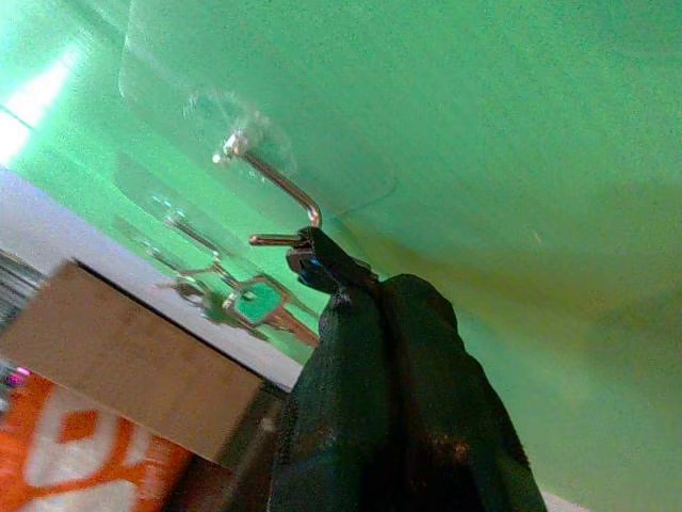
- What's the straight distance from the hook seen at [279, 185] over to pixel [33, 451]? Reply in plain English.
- About 86.0 centimeters apart.
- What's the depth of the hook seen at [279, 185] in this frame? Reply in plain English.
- Its depth is about 9.6 centimeters.
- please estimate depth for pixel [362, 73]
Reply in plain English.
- 6.4 centimeters or so.
